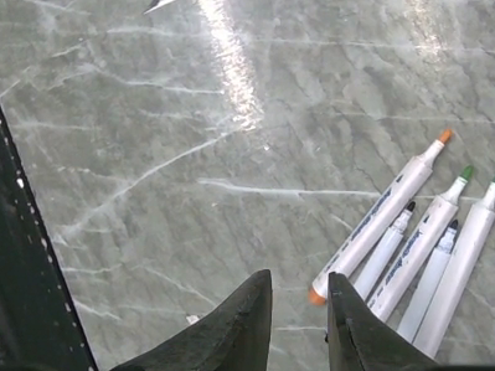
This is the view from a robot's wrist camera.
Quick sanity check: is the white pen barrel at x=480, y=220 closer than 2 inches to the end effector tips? No.
